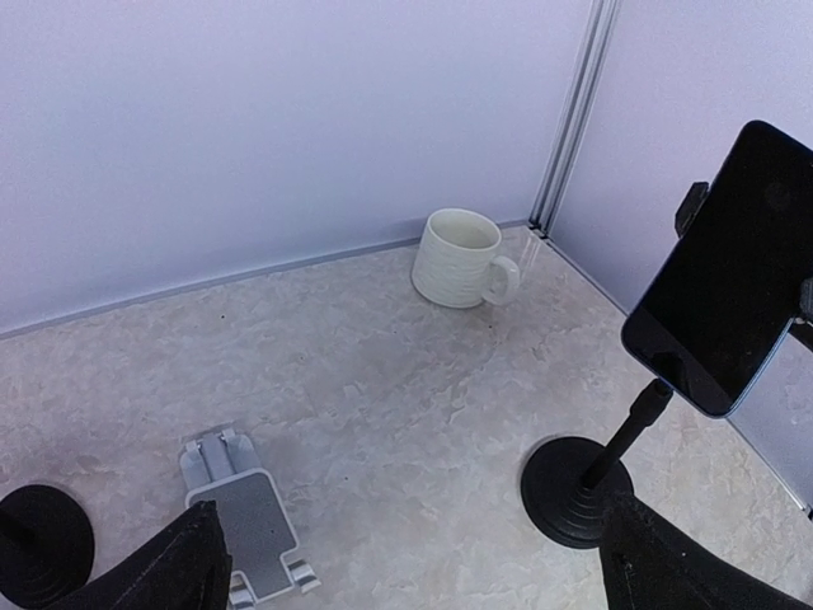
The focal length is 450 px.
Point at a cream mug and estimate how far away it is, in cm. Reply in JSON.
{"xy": [463, 258], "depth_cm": 49.1}
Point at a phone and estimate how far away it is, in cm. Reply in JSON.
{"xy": [733, 270], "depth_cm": 17.2}
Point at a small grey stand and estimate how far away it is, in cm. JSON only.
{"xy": [249, 519], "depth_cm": 27.1}
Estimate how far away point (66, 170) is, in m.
0.361
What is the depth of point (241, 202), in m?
0.499
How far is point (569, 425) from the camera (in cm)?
42.8
